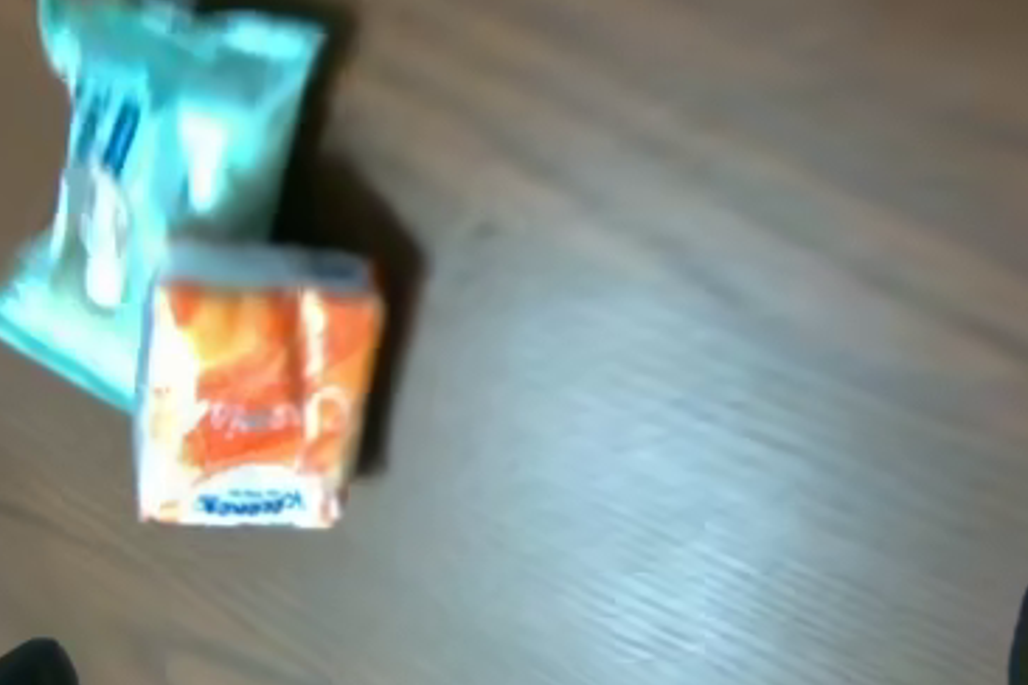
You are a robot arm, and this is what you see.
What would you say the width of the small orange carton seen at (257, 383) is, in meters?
It measures about 0.053m.

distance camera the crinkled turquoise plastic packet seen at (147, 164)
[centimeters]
About 20.9cm.

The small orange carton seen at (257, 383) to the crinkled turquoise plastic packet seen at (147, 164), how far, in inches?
Roughly 2.2in.

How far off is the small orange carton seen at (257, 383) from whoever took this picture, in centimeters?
Maybe 21.6cm.

